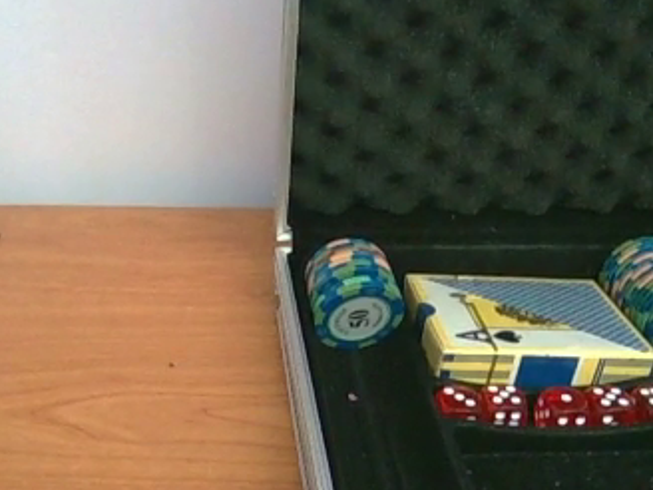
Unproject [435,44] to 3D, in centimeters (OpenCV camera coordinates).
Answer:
(4.5, -8.4, 34.5)

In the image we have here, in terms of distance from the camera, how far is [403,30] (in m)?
0.34

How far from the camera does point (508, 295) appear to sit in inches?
14.01

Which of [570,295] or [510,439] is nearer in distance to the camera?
[510,439]

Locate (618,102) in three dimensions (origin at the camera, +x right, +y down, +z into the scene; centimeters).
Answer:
(13.0, -6.3, 37.2)

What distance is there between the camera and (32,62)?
449mm

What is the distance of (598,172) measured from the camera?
39.2 centimetres

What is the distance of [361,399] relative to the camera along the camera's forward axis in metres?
0.31

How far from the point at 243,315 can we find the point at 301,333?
75mm

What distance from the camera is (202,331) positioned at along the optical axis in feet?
1.19

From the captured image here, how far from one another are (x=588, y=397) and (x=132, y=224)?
27.4 centimetres

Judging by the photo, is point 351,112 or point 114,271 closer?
point 351,112

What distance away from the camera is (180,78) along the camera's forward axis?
463mm

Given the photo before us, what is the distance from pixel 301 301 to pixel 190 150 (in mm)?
180

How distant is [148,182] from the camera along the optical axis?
1.612ft

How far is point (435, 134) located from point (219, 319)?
0.13 meters

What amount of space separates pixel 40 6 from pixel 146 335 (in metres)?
0.21

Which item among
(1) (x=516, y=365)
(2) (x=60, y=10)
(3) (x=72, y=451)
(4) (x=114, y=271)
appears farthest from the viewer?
(2) (x=60, y=10)

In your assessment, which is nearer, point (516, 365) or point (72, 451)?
point (72, 451)

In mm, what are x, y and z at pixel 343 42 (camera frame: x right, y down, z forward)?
(6, -84, 338)

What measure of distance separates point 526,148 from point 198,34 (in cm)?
19.7

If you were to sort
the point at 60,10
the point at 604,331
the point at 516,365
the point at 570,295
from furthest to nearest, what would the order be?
the point at 60,10 > the point at 570,295 > the point at 604,331 > the point at 516,365

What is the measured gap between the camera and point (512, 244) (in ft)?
1.24
